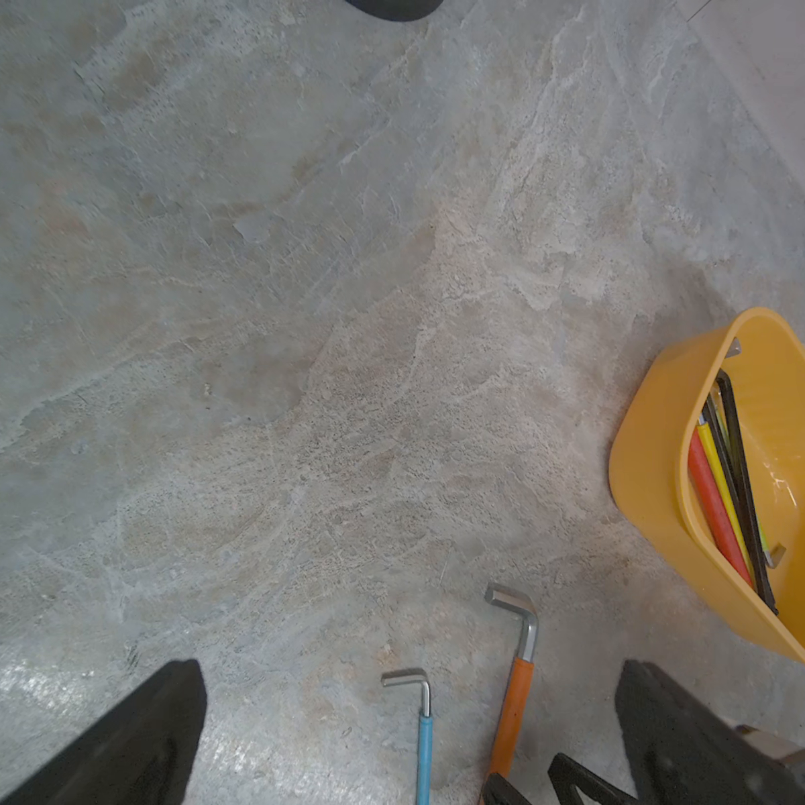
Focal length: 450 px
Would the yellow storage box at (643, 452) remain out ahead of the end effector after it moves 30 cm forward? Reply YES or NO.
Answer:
NO
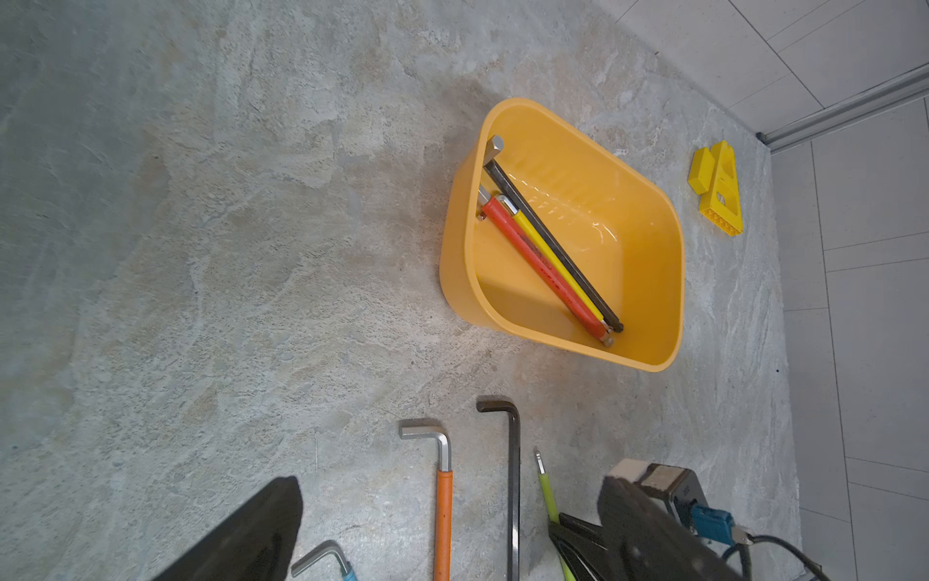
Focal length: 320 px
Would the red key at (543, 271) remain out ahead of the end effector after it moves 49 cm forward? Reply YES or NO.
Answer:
NO
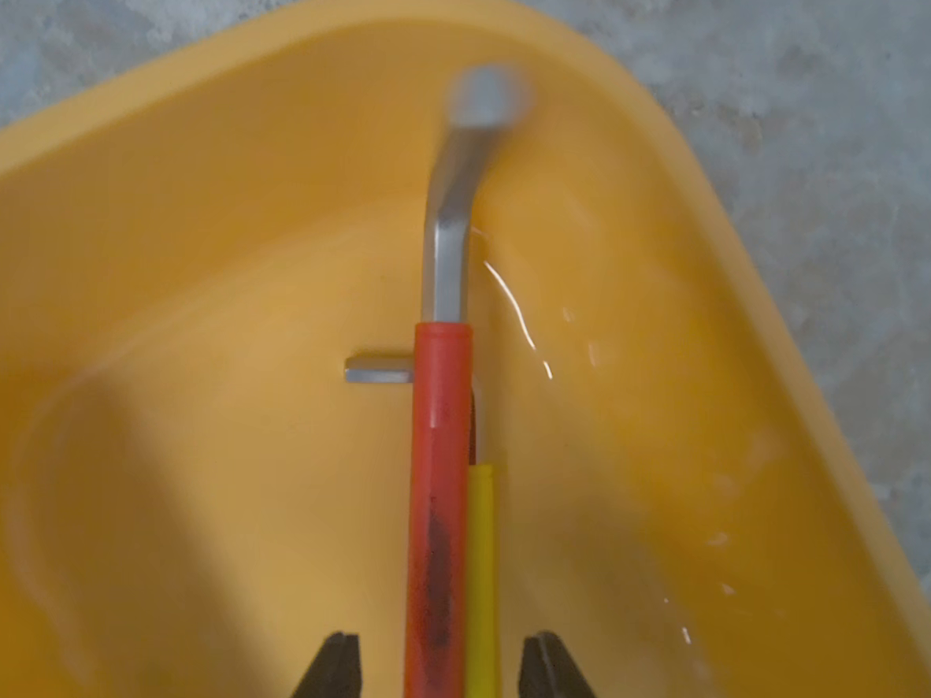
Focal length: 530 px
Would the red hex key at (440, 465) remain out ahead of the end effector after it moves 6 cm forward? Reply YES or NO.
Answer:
NO
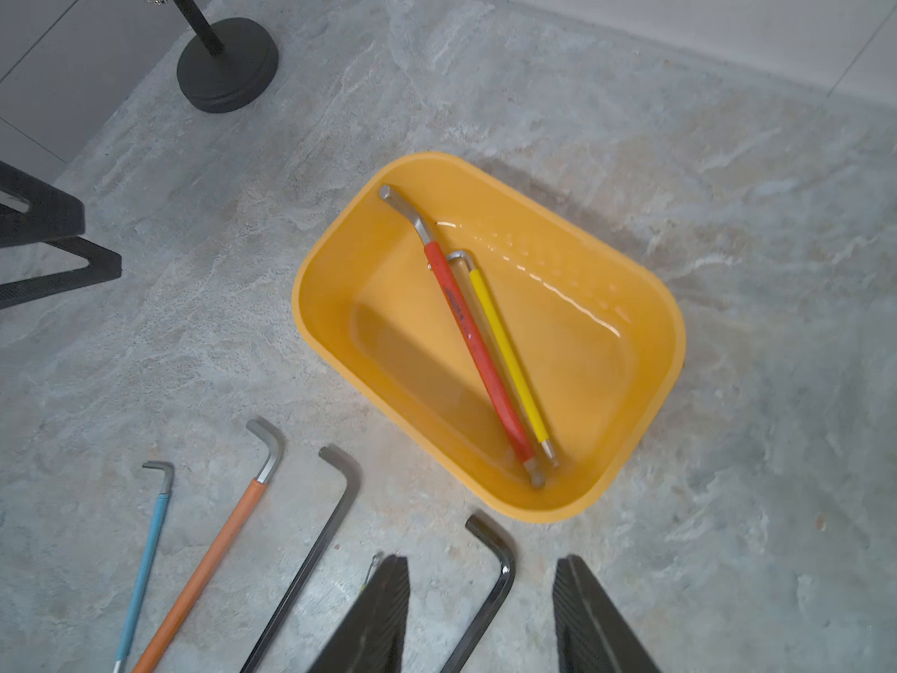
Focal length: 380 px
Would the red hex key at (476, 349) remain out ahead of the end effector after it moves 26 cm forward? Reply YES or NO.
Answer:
NO
